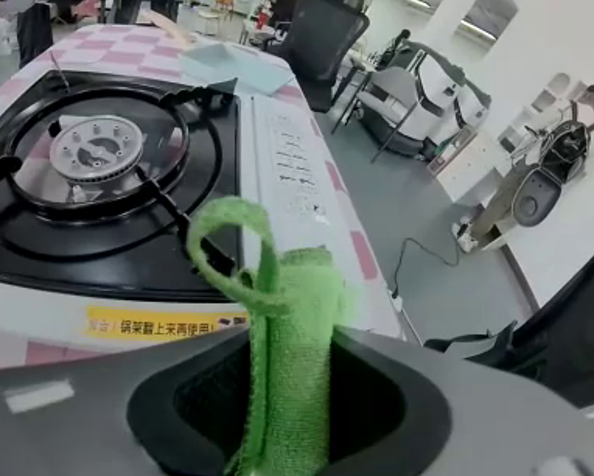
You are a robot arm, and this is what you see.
(1) Looking at this photo, what's the depth of the cloth at (277,352)?
Solution: 7.9 cm
(2) Report the depth value at the spot at (307,128).
Solution: 24.2 cm
(3) How much extra distance from the camera does the spot at (367,86) have compared with the stove at (95,175)?
Solution: 202.3 cm
(4) how far the stove at (95,175) from the cloth at (277,352)
Solution: 14.8 cm
